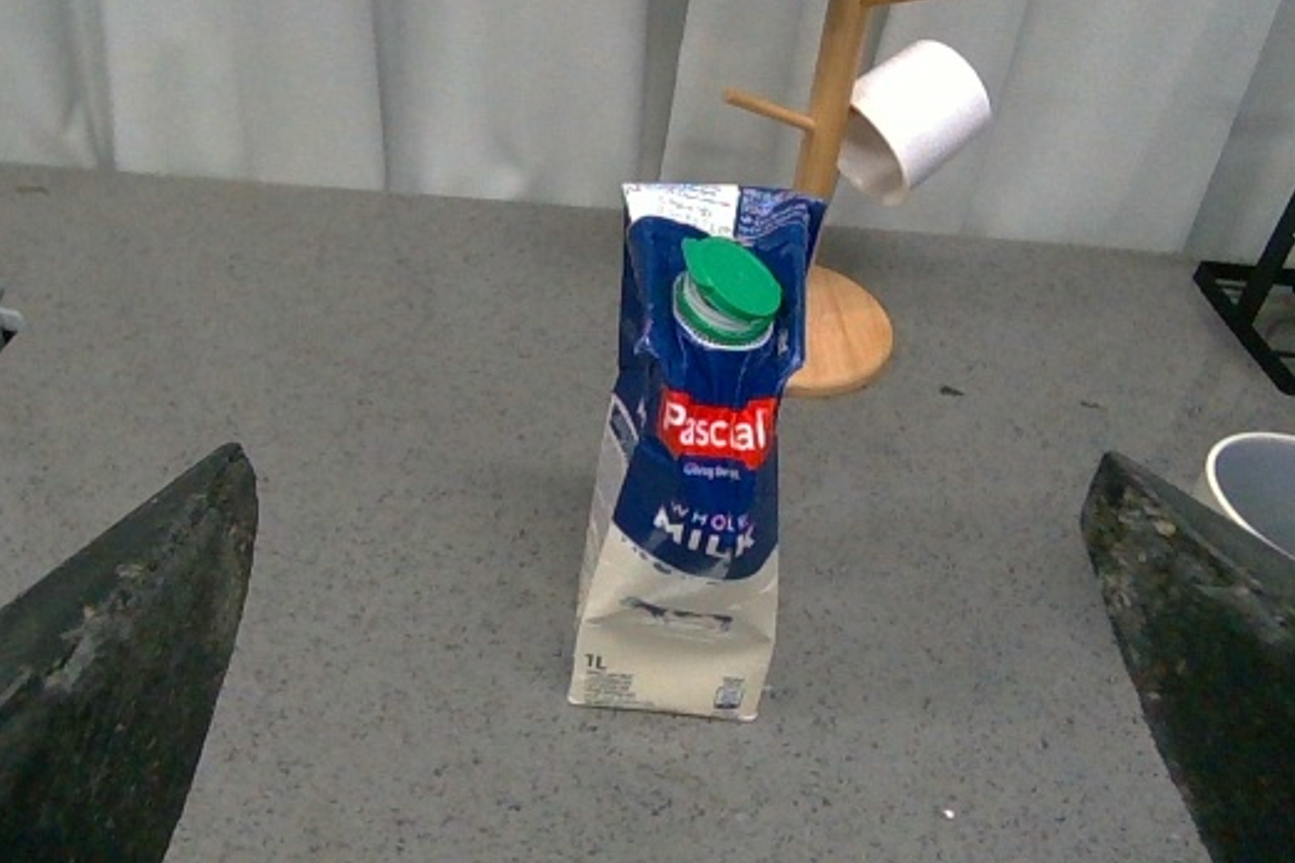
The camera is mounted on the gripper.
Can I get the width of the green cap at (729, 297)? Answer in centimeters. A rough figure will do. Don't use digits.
three centimetres
